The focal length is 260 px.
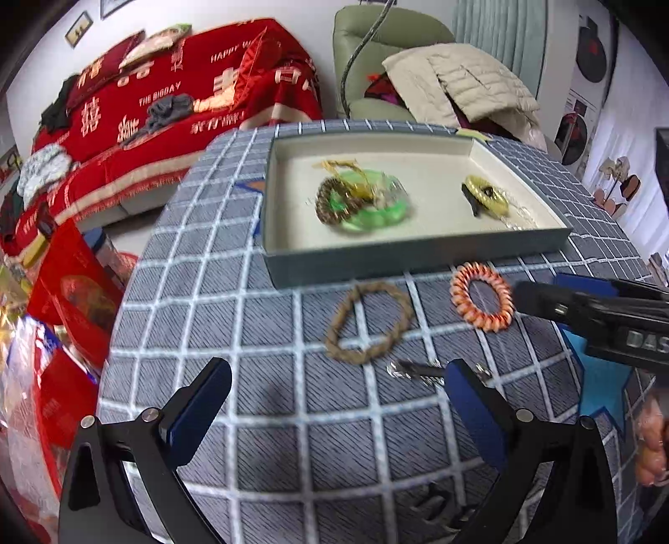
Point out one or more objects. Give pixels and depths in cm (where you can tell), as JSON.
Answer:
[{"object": "braided tan bracelet", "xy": [368, 322]}, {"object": "small metal clip", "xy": [418, 370], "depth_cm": 13.7}]

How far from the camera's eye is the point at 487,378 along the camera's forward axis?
13.2cm

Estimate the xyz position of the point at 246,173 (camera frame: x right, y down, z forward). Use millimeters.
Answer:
(-111, -137, 278)

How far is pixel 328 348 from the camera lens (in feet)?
0.471

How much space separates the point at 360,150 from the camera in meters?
0.300

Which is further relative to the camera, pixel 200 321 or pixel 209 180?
pixel 209 180

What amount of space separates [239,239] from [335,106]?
1582 mm

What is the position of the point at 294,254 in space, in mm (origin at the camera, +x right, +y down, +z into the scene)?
(-25, -19, 148)

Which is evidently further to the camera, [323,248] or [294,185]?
[294,185]

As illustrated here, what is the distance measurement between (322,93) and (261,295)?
5.368 ft

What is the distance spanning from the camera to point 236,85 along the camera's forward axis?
2.592ft

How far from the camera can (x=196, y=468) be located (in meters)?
0.100

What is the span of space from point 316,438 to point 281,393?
3.2 centimetres

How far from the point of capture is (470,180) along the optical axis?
21.7cm

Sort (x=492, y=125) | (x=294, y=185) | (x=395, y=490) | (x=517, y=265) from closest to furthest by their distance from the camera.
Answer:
(x=395, y=490)
(x=517, y=265)
(x=294, y=185)
(x=492, y=125)

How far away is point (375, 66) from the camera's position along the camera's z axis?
85.0 centimetres

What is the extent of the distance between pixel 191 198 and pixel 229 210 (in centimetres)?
6.6

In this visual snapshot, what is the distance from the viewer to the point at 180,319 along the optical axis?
0.157 meters
